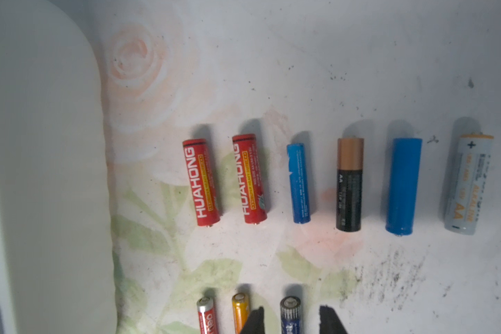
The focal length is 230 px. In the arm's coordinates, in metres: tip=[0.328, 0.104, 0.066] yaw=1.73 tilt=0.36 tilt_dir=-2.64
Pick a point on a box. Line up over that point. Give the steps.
Box: pixel (39, 149)
Going straight down, the gripper lands at: (296, 256)
Error right in the image ≈ -0.114 m
Error up in the image ≈ 0.062 m
Image right, in the arm's axes = (cos(yaw), sin(yaw)) = (cos(1.73), sin(1.73)) = (-0.159, 0.987)
Image up, in the arm's axes = (-sin(yaw), cos(yaw)) = (-0.987, -0.159)
Move = error right * image right + error up * image up = -0.114 * (-0.159, 0.987) + 0.062 * (-0.987, -0.159) = (-0.043, -0.122) m
New position = tip + move = (0.328, 0.104) + (-0.043, -0.122) = (0.285, -0.018) m
Length of the move = sqrt((-0.043)^2 + (-0.122)^2) = 0.129 m
Lined up before the move (within 0.02 m)? 0.129 >= 0.02, so no
